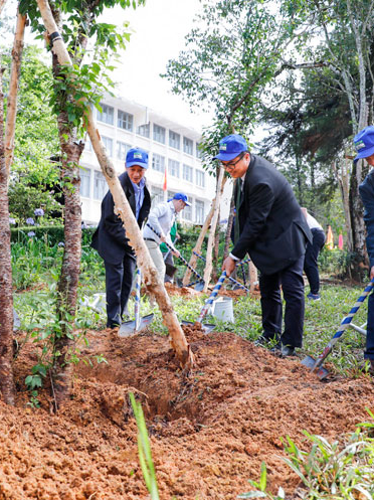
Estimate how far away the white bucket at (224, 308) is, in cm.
518.8
